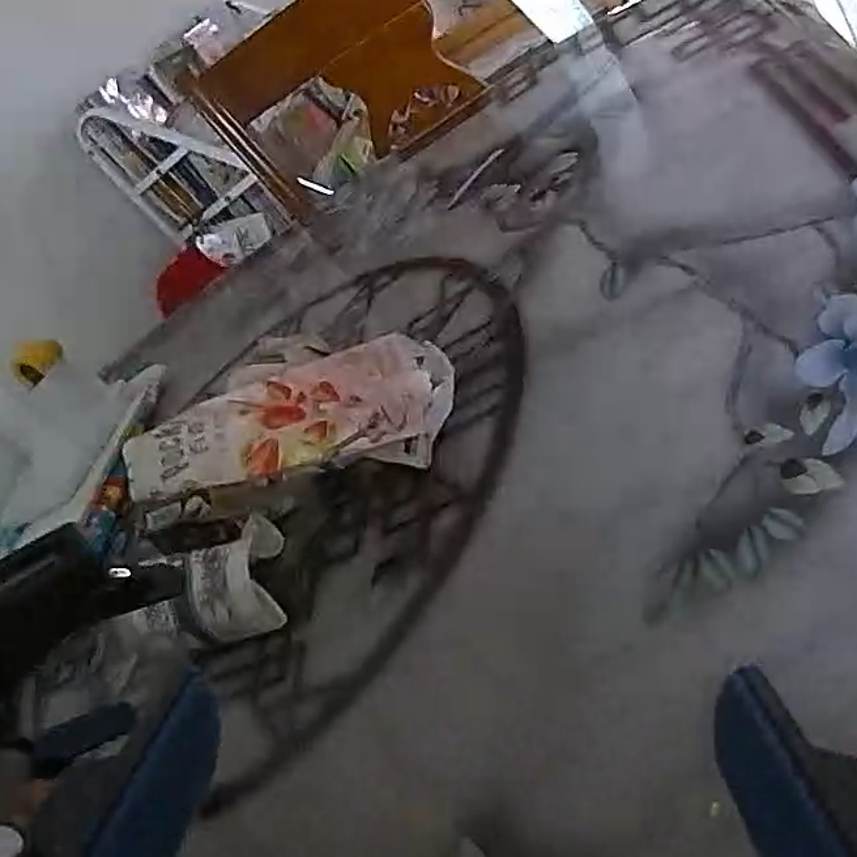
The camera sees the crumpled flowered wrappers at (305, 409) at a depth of 38.4 centimetres.
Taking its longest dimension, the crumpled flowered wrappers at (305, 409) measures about 16.3 centimetres.
